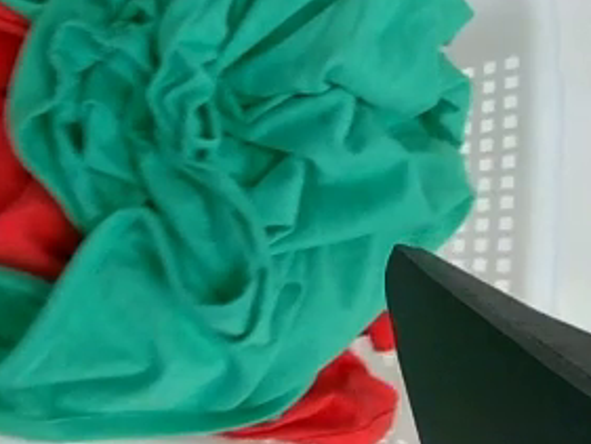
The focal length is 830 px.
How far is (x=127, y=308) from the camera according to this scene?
11.66 inches

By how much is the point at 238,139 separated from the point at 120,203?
5.2 centimetres

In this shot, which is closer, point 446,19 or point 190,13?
point 190,13

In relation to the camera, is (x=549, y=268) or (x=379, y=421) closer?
(x=379, y=421)

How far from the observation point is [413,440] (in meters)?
0.389

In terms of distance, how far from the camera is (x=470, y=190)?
0.352m

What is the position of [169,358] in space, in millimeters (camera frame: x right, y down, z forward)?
(-46, 50, 301)

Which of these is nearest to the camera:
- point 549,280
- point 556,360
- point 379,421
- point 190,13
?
point 556,360

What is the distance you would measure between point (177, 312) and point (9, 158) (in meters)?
0.086

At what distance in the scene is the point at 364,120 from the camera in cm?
31.2

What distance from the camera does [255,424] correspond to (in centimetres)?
34.6

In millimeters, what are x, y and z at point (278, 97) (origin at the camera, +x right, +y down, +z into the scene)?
(-7, -46, 306)

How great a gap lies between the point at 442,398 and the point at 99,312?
0.188m

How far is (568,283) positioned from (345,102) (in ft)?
0.984

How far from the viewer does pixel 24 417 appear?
0.966 feet

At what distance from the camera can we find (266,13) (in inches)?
11.56

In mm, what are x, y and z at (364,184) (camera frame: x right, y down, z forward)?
(25, -14, 317)

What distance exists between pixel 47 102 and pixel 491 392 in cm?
21.8

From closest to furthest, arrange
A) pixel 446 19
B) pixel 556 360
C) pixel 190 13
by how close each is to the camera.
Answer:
pixel 556 360 < pixel 190 13 < pixel 446 19

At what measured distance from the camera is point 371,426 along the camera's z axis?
0.373 metres

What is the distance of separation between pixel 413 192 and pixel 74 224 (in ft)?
0.416

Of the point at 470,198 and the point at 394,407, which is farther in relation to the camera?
the point at 394,407

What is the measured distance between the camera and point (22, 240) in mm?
295
